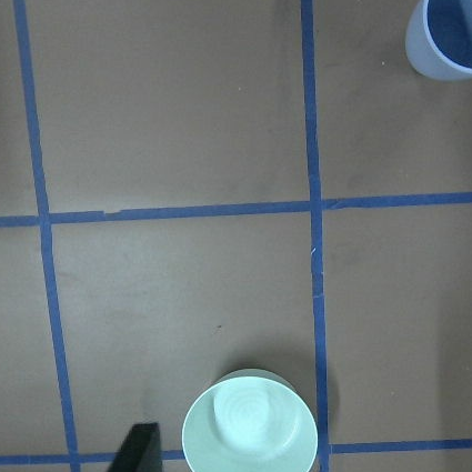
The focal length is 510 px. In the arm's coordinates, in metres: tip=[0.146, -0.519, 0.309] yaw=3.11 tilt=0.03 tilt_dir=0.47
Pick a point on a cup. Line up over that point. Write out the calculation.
Cup: pixel (250, 437)
Where the gripper would land: (298, 273)
Offset right in the picture ~ -0.049 m
Offset up in the picture ~ -0.161 m
Picture right, in the arm's axes = (cos(yaw), sin(yaw)) = (cos(3.11), sin(3.11)) = (-1.000, 0.032)
Picture up, in the arm's axes = (-sin(yaw), cos(yaw)) = (-0.032, -1.000)
Move = offset right * picture right + offset up * picture up = -0.049 * (-1.000, 0.032) + (-0.161) * (-0.032, -1.000) = (0.054, 0.159) m
Target = tip + move = (0.146, -0.519) + (0.054, 0.159) = (0.200, -0.360) m
Length of the move = sqrt(0.054**2 + 0.159**2) = 0.168 m
Lined up before moving (within 0.02 m)? 0.168 >= 0.02, so no
